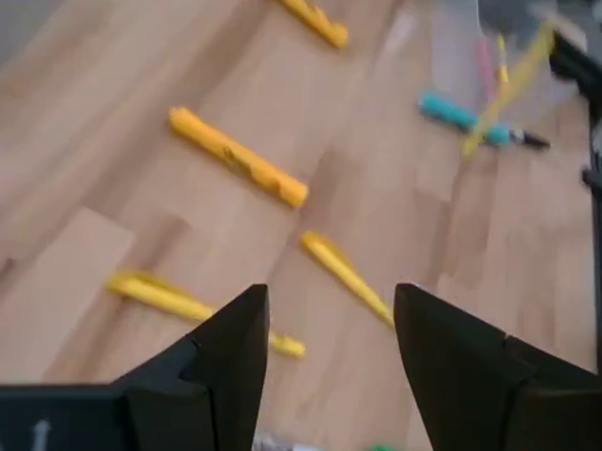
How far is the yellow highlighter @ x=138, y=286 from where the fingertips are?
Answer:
Approx. 18.2cm.
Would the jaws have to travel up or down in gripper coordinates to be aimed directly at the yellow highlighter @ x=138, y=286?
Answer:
Down.
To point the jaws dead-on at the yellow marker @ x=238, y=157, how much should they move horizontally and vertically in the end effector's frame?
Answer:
Left: 5.6cm; up: 0.2cm.
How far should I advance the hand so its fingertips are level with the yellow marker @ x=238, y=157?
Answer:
Approx. 22.1cm.
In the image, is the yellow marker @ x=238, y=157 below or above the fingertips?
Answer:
Above.
